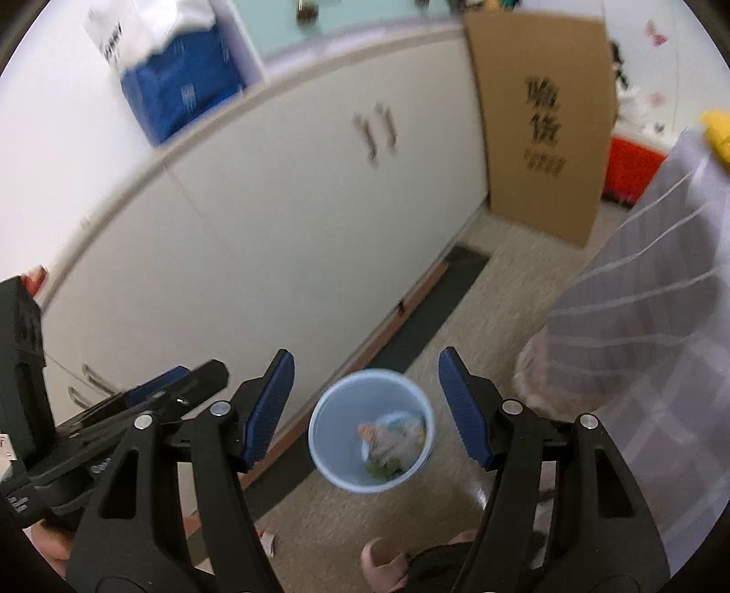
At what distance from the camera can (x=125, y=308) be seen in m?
0.313

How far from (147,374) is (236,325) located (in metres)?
0.205

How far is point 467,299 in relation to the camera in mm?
885

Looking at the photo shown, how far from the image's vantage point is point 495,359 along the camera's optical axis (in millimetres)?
727

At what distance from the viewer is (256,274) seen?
47.8 centimetres

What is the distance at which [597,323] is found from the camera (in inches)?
8.52

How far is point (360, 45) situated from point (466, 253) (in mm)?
787

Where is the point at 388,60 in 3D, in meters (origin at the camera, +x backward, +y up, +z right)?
(-0.467, 0.474, 0.046)

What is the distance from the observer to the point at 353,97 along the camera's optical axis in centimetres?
45.9

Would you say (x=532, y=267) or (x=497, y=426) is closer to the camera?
(x=497, y=426)

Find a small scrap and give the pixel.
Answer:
[267, 541]

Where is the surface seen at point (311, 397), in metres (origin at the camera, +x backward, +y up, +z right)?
(-0.746, -0.330, -0.158)

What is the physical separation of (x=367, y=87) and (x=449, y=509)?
97.3cm

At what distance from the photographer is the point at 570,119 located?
55.7cm

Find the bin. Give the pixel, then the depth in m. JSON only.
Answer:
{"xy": [371, 431], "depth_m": 0.654}

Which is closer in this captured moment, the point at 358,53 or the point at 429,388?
the point at 358,53

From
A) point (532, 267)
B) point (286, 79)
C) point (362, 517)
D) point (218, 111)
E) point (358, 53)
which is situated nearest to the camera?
point (218, 111)

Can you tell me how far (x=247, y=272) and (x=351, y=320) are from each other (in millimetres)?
342

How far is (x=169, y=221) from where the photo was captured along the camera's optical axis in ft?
1.078
